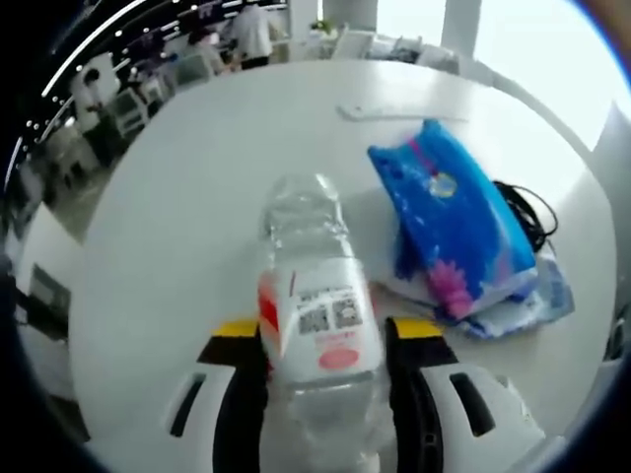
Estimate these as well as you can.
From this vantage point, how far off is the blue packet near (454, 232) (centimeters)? 10.5
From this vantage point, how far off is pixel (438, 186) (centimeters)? 11.6
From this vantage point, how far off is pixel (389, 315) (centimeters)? 12.2
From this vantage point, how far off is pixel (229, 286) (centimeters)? 13.4
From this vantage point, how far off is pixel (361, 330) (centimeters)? 7.2
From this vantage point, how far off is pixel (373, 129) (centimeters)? 25.4
